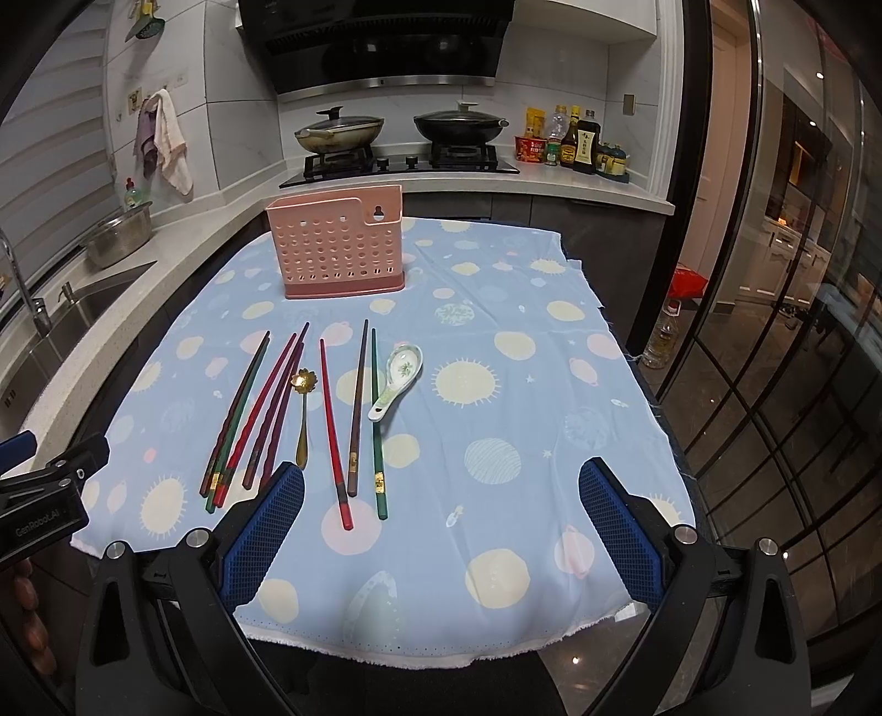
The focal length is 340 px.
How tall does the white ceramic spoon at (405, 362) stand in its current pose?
Its top is 1.1 in up.
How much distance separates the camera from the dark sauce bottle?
It's roughly 37.8 in from the lens.
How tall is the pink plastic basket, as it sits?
Its top is 5.6 in up.
